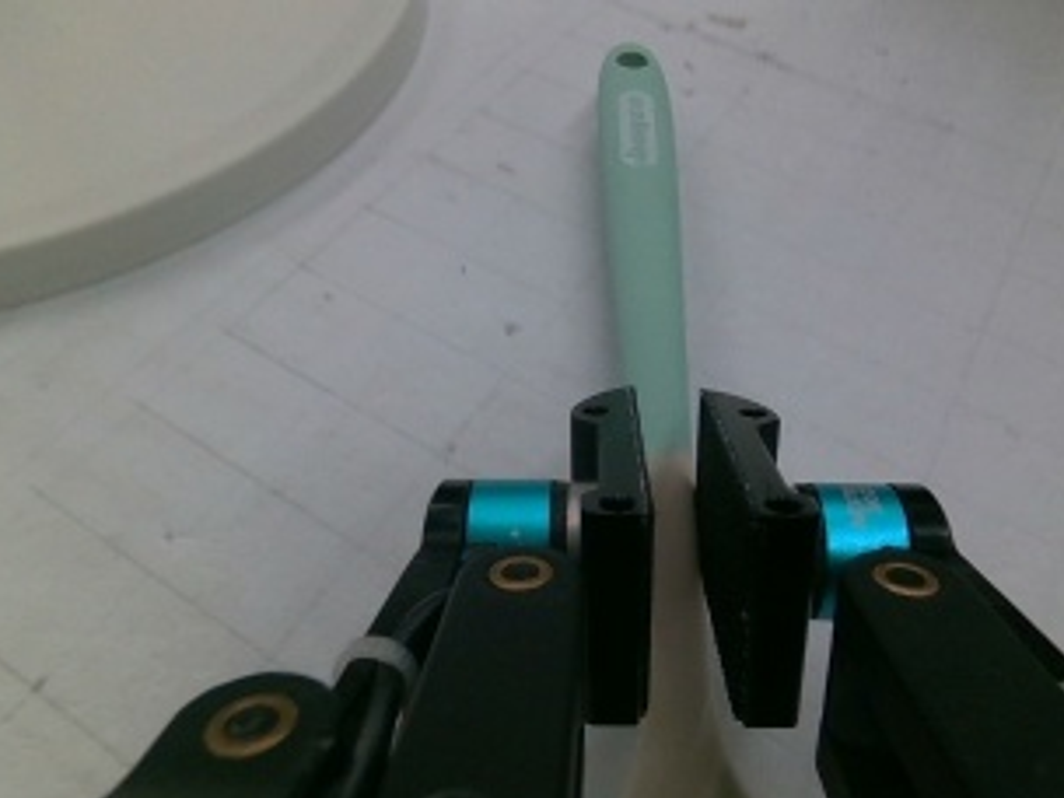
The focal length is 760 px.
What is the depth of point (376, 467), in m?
0.12
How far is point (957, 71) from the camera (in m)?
0.20
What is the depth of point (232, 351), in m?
0.13
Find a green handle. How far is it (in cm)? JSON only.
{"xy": [638, 152], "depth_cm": 15.1}
